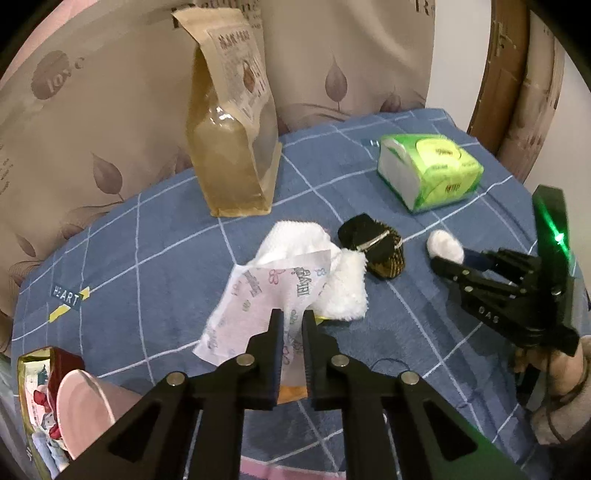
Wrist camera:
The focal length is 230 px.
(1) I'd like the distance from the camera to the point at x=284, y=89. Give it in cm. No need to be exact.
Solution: 31 centimeters
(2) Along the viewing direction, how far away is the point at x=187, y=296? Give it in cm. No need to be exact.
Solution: 21 centimeters
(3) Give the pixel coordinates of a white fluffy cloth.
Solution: x=342, y=286
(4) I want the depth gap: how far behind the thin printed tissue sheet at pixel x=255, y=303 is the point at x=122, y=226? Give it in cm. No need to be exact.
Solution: 13 centimeters
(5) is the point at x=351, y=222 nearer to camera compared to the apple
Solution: No apple in view, so I can't say.
